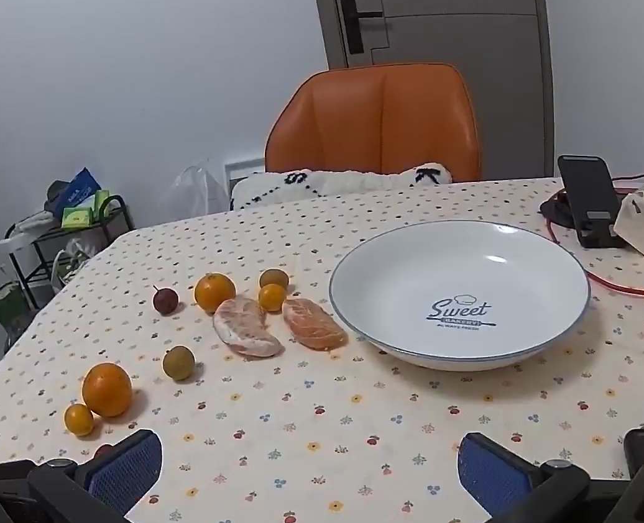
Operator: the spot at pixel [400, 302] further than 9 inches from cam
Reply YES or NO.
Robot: YES.
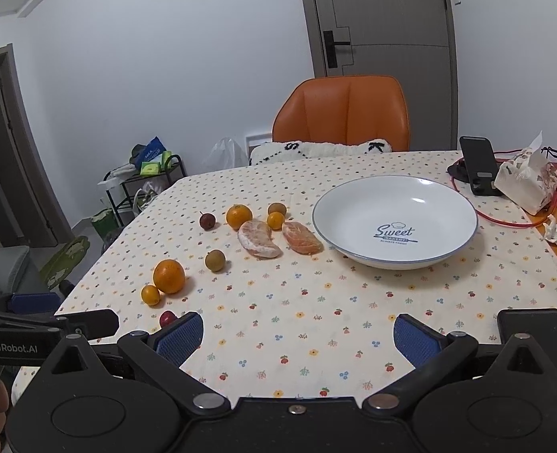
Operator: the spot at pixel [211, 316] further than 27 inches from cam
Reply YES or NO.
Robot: NO.
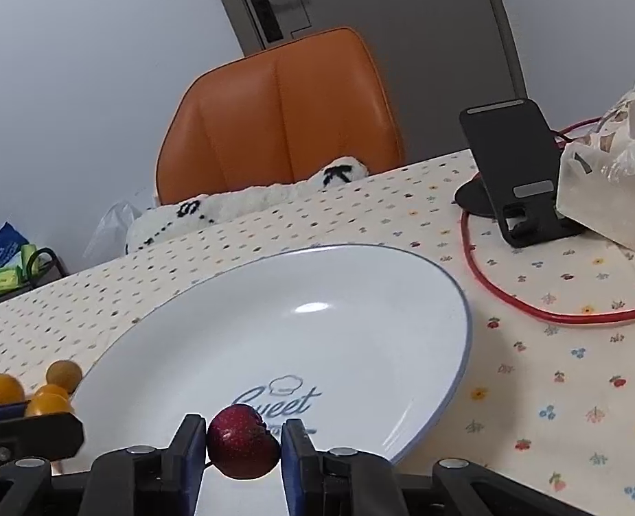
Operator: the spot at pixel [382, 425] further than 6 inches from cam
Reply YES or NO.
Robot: YES.
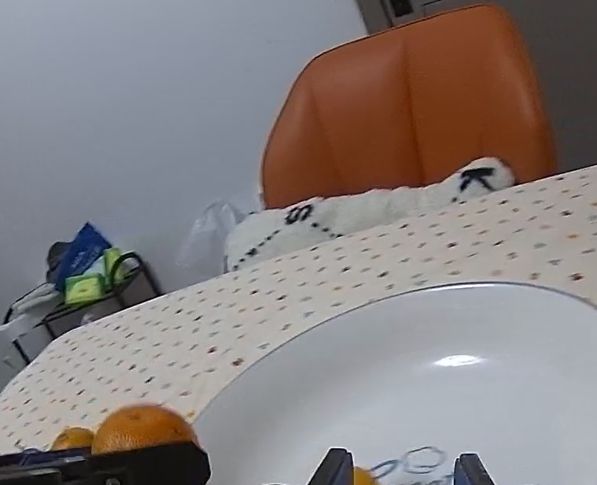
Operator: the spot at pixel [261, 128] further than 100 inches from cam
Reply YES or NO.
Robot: NO.
